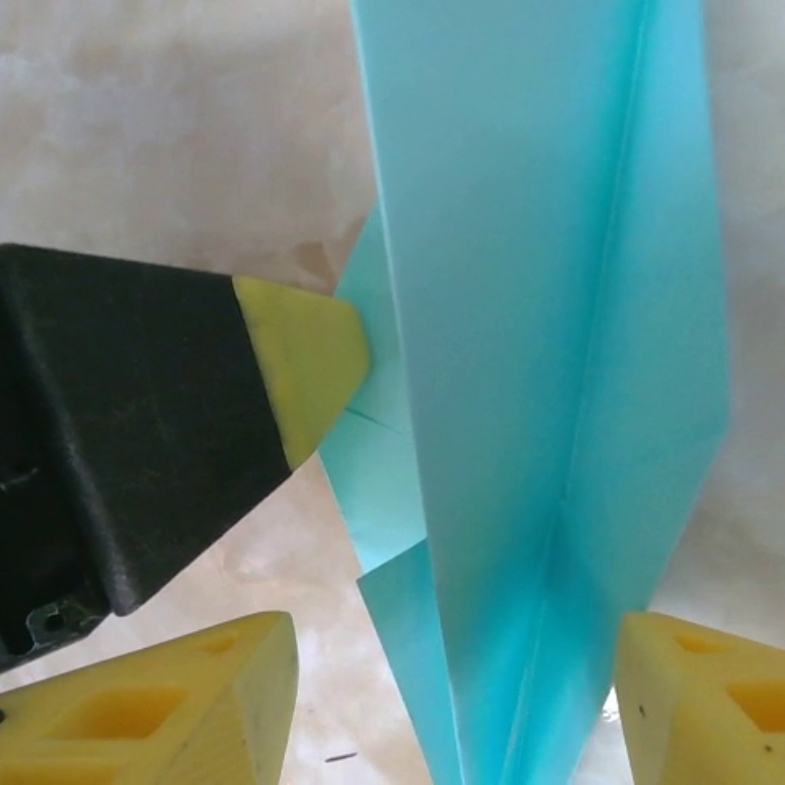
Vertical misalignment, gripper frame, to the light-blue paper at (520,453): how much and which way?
up by 0.5 inches
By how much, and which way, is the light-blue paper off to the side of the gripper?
right by 0.5 inches
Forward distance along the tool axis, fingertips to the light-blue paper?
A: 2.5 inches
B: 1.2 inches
B
